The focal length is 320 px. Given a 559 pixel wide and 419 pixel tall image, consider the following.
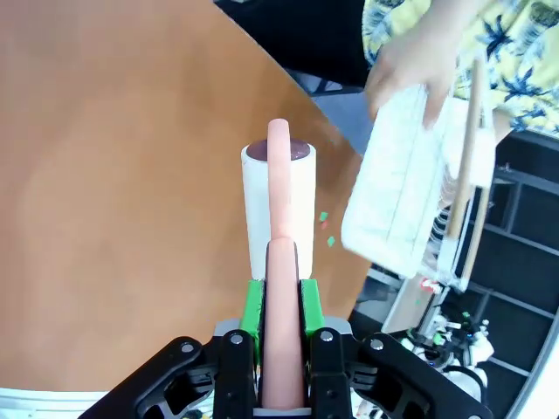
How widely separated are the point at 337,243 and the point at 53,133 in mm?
674

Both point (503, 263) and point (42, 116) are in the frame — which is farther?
point (503, 263)

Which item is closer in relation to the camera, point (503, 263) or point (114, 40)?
point (114, 40)

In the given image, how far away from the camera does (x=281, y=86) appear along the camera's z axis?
0.499 m

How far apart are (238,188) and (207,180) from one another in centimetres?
6.4

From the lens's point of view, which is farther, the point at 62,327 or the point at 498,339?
the point at 498,339

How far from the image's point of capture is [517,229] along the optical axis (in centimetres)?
377.5

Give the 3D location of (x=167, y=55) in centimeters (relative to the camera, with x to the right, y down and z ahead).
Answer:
(-13.7, -19.5, 33.9)

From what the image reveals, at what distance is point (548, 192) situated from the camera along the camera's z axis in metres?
3.566

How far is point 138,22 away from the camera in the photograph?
0.970ft

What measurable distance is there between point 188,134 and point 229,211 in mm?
145

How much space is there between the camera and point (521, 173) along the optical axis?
3.886 meters

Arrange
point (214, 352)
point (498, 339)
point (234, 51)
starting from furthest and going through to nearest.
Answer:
point (498, 339) > point (234, 51) > point (214, 352)

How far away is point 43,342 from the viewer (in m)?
0.308

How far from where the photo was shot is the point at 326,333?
0.369ft

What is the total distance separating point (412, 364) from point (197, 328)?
1.585 ft

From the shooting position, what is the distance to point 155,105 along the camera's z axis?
35.3 cm

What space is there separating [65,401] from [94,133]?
485mm

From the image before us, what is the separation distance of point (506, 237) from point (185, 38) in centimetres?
497.6

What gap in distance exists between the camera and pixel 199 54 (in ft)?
1.218

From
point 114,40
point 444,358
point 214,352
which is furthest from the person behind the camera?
point 444,358

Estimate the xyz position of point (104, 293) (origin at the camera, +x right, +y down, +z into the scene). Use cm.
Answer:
(-23.2, 10.6, 36.8)

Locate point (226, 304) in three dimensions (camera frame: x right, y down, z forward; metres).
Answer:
(-0.095, 0.163, 0.554)
